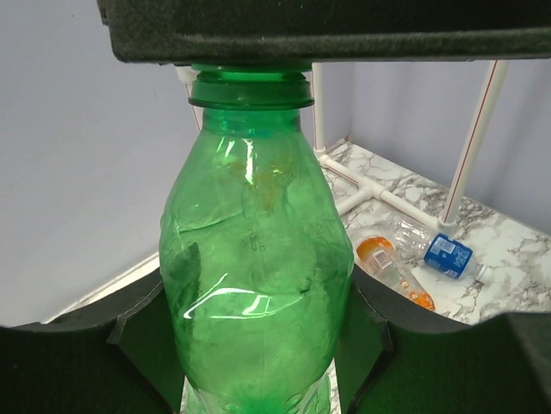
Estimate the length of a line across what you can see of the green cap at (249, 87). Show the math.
Real size: about 2.9 cm
Endpoints: (193, 87), (309, 87)
Size in the image = 309 - 193 = 116 px
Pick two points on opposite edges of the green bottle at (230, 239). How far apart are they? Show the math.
Real size: about 5.3 cm
Endpoints: (160, 239), (348, 239)
Size in the image = 348 - 160 = 188 px
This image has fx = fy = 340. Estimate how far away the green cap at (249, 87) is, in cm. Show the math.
Distance from the camera = focal length * real size / size in the image = 340 * 2.9 / 116 = 8.5 cm
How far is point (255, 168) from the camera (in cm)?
8.2
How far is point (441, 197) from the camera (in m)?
0.805
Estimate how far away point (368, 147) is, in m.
1.026
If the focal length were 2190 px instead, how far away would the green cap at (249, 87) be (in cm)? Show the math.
Distance from the camera = focal length * real size / size in the image = 2190 * 2.9 / 116 = 54.8 cm
